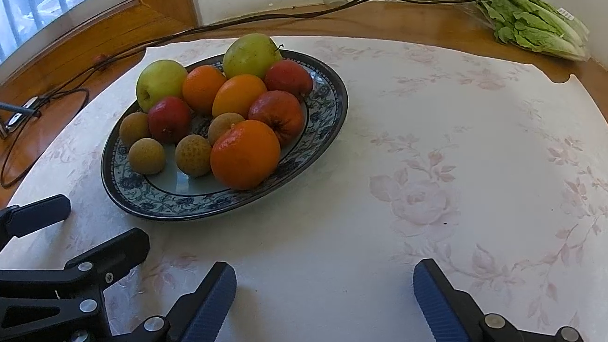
I need the width of the orange at (246,155). Roughly is fine. Tell me briefly.
Edge to edge, the orange at (246,155) spans 4 centimeters.
Between the orange at (246,155) and the brown fruit at (134,127), which is further from where the shot was taken? Answer in a sentence.
Checking the brown fruit at (134,127) against the orange at (246,155), the farther from the camera turns out to be the brown fruit.
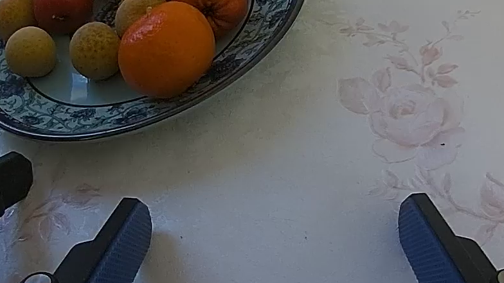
Between the blue-patterned plate at (62,104) and the orange at (166,50), which is further from where the shot was taken? Answer in a sentence.
Checking the orange at (166,50) against the blue-patterned plate at (62,104), the farther from the camera turns out to be the blue-patterned plate.
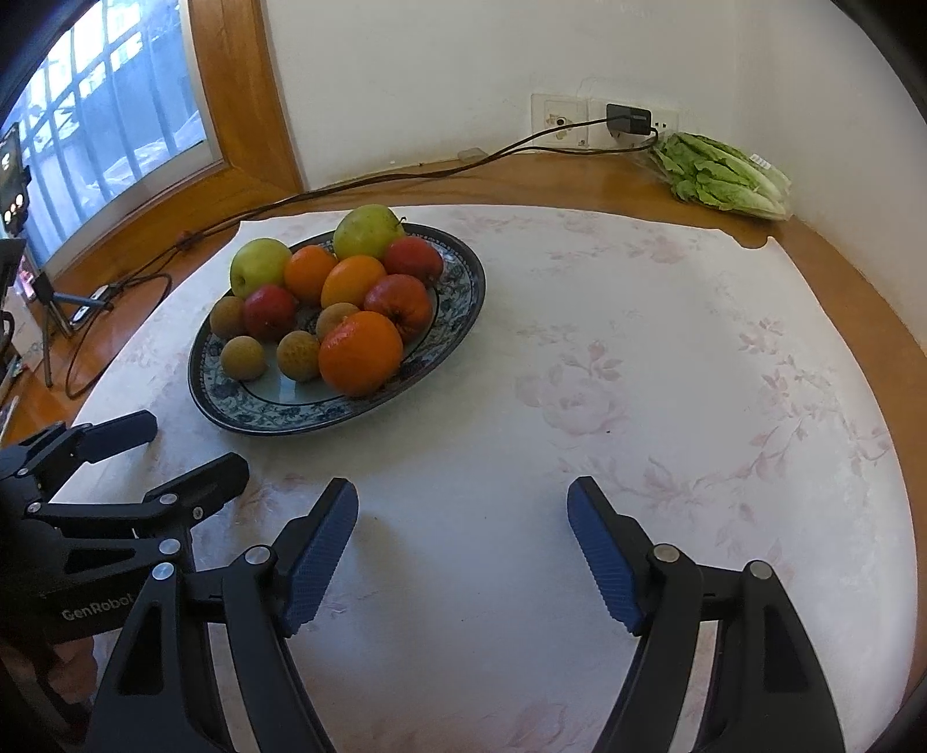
Between the orange at (362,351) and the blue-patterned plate at (268,406), which is further from where the shot was taken? Answer in a sentence.
Checking the blue-patterned plate at (268,406) against the orange at (362,351), the farther from the camera turns out to be the blue-patterned plate.
